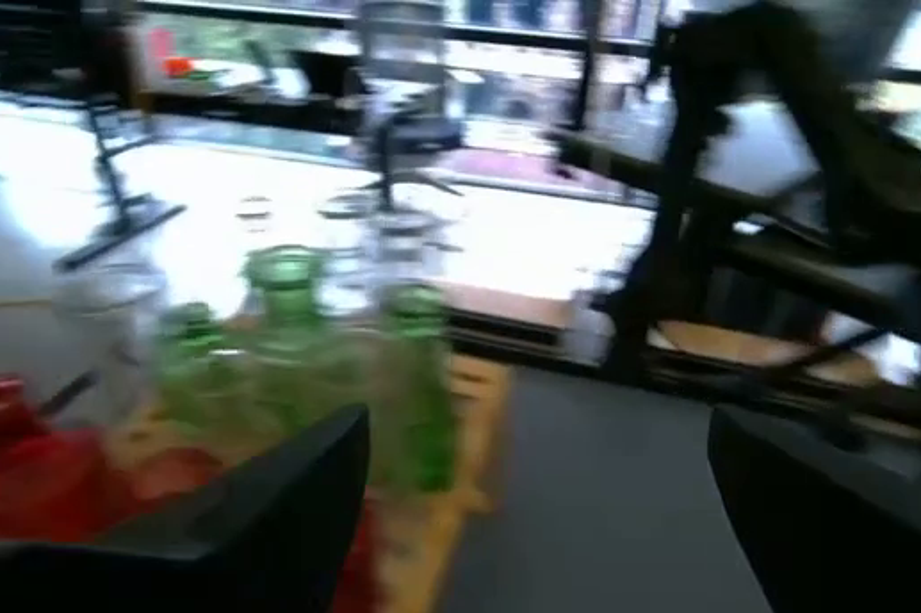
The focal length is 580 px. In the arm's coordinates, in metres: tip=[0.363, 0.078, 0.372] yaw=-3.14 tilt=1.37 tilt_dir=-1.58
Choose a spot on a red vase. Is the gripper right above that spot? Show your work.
Red vase: pixel (34, 489)
Where the gripper would land: below the picture
Gap right in the picture ≈ -0.190 m
Gap up in the picture ≈ 0.084 m
Picture right, in the arm's axes = (cos(yaw), sin(yaw)) = (cos(-3.14), sin(-3.14)) = (-1.000, -0.002)
Picture up, in the arm's axes = (-sin(yaw), cos(yaw)) = (0.002, -1.000)
Move = gap right · picture right + gap up · picture up = -0.190 · (-1.000, -0.002) + 0.084 · (0.002, -1.000) = (0.190, -0.084) m
Target = tip + move = (0.363, 0.078) + (0.190, -0.084) = (0.553, -0.006) m
Distance to move = √(0.190² + (-0.084)²) = 0.208 m
Lined up (within 0.02 m)? 0.208 ≥ 0.02, so no
